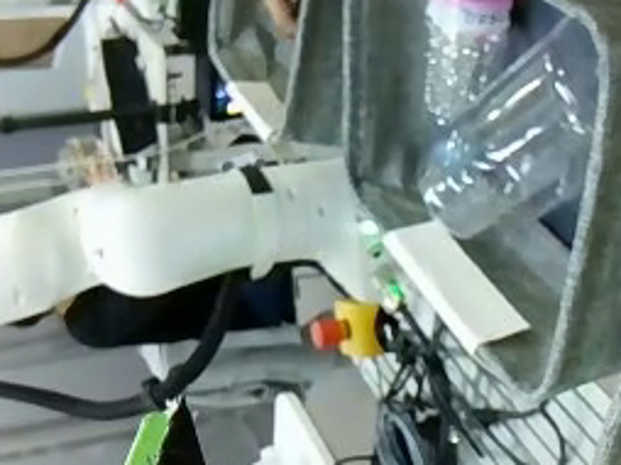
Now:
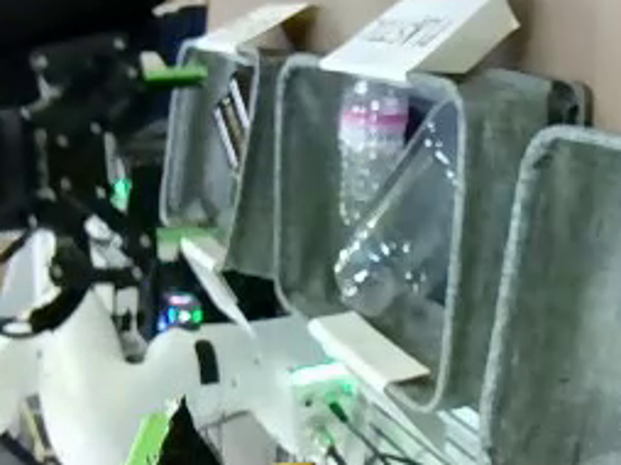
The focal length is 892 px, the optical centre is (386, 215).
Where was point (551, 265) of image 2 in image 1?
out of view
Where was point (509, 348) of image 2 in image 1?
out of view
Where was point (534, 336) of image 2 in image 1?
out of view
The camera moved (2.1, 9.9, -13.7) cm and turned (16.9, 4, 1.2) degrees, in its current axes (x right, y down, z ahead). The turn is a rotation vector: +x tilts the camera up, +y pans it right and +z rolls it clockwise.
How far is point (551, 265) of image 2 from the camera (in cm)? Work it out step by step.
In image 1: out of view, so can't triangulate
Depth by eye ≈ 46.1 cm
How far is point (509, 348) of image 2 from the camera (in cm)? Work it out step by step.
In image 1: out of view, so can't triangulate
Depth by eye ≈ 46.6 cm
